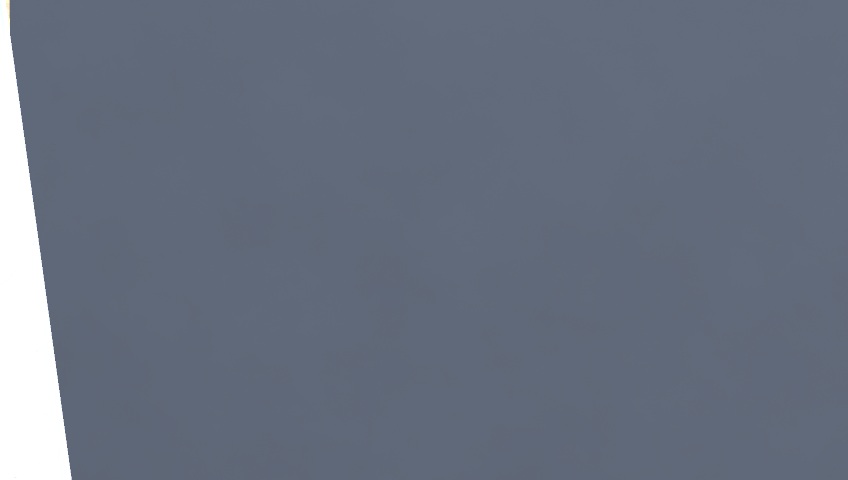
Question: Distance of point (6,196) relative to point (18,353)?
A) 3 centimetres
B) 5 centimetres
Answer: B)

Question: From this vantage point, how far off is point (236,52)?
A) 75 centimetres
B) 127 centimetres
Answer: B)

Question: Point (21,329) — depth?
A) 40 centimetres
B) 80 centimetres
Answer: B)

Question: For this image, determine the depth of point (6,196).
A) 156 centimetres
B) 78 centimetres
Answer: B)

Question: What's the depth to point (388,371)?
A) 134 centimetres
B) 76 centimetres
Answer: A)

